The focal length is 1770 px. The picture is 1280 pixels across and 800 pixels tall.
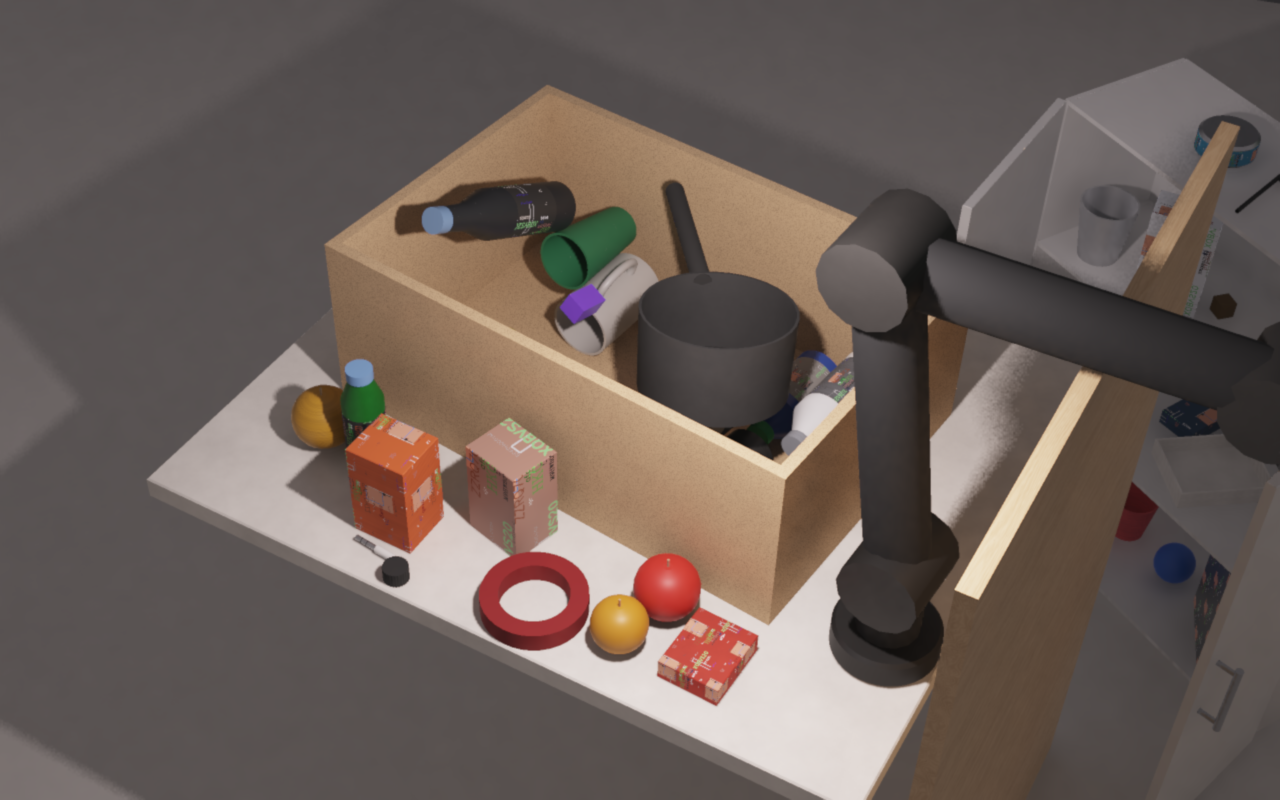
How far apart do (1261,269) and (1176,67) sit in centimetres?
32.8

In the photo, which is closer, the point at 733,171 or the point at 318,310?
the point at 733,171

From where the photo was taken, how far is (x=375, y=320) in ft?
6.47

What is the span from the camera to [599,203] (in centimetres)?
223.4

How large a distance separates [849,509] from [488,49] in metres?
2.40

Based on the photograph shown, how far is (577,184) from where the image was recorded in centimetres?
223.9

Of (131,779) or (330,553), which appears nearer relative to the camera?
(330,553)

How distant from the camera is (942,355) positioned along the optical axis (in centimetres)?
196.2

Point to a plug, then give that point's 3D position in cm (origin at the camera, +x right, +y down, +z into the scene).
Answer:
(375, 547), at (-28.5, 15.9, 190.8)

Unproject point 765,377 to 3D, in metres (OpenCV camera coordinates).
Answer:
(0.129, -0.023, 1.825)

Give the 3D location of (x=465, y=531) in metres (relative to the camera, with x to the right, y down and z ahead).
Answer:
(-0.191, 0.144, 1.940)

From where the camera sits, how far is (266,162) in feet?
12.19

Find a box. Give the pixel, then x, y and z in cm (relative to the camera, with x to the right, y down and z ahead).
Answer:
(707, 656), at (6.8, 25.9, 178.8)

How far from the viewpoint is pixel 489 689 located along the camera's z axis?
8.951 feet

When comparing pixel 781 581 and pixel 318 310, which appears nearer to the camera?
pixel 781 581

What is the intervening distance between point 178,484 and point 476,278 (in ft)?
1.52

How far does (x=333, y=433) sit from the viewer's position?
1.99m

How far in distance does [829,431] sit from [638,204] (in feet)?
1.81

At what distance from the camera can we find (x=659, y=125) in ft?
12.62
